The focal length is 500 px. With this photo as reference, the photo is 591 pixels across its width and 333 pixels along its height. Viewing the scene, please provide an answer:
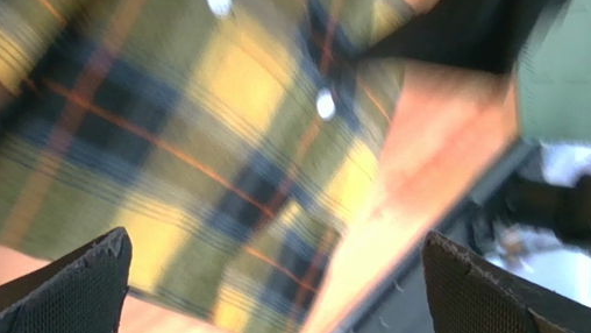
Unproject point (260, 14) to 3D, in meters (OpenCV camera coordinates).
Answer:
(-0.020, -0.085, 0.284)

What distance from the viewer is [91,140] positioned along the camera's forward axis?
0.234 metres

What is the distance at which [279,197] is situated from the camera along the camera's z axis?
1.055 feet

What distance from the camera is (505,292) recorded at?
0.097 m

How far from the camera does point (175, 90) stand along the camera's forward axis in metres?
0.254

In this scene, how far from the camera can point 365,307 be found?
0.450m

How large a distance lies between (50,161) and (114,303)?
12.1 centimetres

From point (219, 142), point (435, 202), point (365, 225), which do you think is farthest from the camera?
point (435, 202)

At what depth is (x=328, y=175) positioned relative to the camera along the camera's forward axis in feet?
1.153

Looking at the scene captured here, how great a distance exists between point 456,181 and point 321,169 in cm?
24.9

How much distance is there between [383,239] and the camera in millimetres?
454

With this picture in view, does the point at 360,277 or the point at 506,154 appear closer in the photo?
the point at 360,277

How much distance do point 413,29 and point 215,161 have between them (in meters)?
0.130

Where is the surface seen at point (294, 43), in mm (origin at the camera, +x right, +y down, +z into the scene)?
(-1, -74, 307)

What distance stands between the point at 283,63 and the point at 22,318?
0.236 metres

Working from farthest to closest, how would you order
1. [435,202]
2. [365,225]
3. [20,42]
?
[435,202]
[365,225]
[20,42]

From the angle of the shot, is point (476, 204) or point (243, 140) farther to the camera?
point (476, 204)

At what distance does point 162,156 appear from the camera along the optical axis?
25.7 centimetres

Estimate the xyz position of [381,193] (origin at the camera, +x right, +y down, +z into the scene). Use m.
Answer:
(0.074, 0.024, 0.442)

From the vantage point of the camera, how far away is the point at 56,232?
9.21 inches

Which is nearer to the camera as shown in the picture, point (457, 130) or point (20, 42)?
point (20, 42)

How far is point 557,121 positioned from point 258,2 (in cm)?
46.8

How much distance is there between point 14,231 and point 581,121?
593 millimetres
